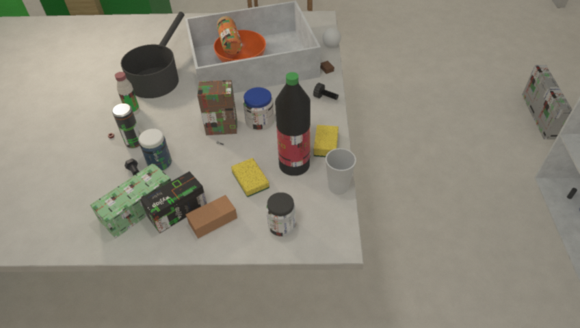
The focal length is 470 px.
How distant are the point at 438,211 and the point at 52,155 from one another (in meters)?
1.629

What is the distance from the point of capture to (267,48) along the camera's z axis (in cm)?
170.6

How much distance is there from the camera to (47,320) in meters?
1.891

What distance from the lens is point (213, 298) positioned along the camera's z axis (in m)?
1.936

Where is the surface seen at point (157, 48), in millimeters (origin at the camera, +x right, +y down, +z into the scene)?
(-446, -388, 1590)

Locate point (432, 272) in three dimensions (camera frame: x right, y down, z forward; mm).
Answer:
(601, 460, 1991)

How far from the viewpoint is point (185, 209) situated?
3.930 ft

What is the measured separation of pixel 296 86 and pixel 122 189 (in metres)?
0.510

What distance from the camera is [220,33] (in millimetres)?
1584

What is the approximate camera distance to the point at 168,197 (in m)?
1.166

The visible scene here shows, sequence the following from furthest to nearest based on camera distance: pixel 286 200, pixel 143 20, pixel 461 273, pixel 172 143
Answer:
pixel 461 273, pixel 143 20, pixel 172 143, pixel 286 200

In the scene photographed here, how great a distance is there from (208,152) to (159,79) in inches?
12.54

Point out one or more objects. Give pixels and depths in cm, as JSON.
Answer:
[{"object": "block", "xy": [327, 67], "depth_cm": 160.0}, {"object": "pot", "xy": [151, 64], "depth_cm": 163.4}, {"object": "sponge", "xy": [250, 177], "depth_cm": 127.3}]

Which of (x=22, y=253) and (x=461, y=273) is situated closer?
(x=22, y=253)

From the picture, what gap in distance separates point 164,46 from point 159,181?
22.65 inches

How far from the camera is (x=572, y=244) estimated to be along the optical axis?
205.3 cm

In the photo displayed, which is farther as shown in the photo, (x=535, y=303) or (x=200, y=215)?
(x=535, y=303)

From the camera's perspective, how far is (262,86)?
1.559m
